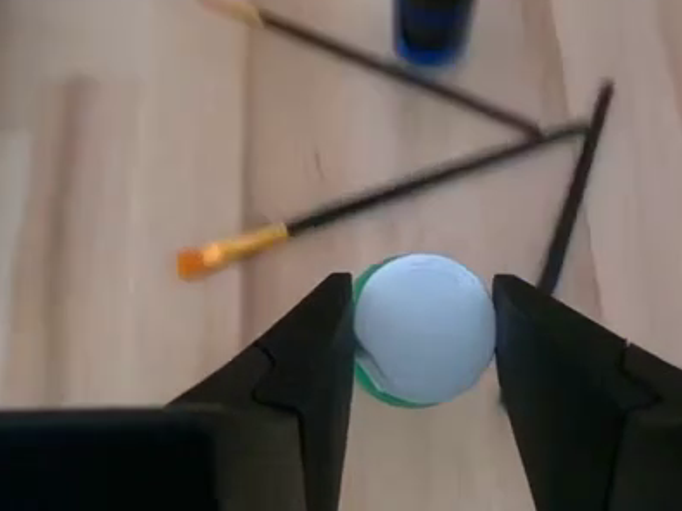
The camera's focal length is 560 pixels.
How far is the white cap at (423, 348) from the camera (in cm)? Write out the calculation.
True size ≈ 2.6 cm
Endpoints: (423, 254), (423, 406)
Size in the image = 406 − 254 = 152 px
Distance from the camera = focal length × true size / size in the image = 560 × 2.6 / 152 = 9.6 cm
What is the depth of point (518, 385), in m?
0.09
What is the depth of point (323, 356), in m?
0.07
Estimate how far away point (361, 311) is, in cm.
9.7
